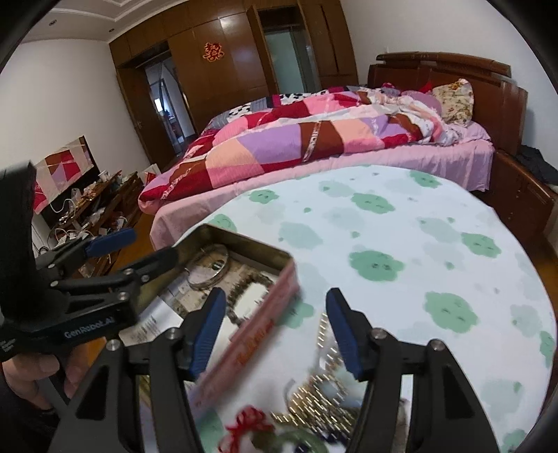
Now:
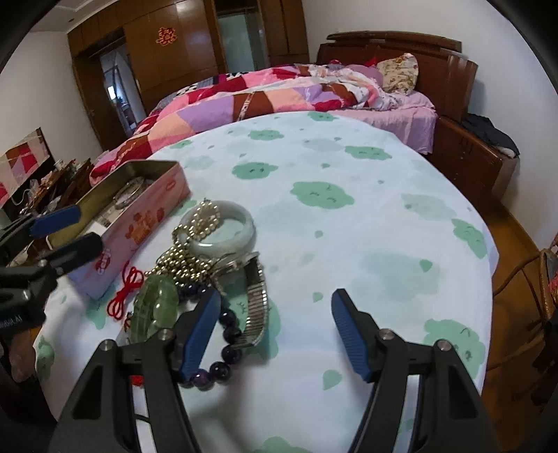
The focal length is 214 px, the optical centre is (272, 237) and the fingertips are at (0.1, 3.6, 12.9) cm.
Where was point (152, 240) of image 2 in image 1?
[262, 362]
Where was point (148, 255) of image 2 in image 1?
[261, 384]
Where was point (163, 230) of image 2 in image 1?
[276, 349]
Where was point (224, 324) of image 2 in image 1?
out of view
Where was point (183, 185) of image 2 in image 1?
[294, 282]
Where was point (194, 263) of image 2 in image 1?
[341, 417]
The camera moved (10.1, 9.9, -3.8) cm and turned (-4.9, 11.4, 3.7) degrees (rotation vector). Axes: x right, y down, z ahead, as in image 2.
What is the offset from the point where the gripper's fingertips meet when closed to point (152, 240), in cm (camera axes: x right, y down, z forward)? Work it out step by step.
Same point in image 1: (262, 362)
Lens distortion: too large to triangulate
Estimated depth ≈ 21.9 cm
Right of the camera ≈ -13.9 cm
Down from the camera ≈ 0.4 cm
From the fingertips = (right, down, depth) − fingertips = (-13.9, 0.4, 21.9) − (0.1, 3.6, 12.9) = (-14.0, -3.2, 9.0) cm
Would closing now pinch that exact spot? no
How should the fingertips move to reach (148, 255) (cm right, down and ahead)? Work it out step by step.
Same point in image 1: (261, 384)
Lens distortion: too large to triangulate
Estimated depth ≈ 20.4 cm
Right of the camera ≈ -13.5 cm
Down from the camera ≈ 2.0 cm
From the fingertips = (right, down, depth) − fingertips = (-13.5, 2.0, 20.4) − (0.1, 3.6, 12.9) = (-13.6, -1.6, 7.5) cm
Would closing now pinch that exact spot? no
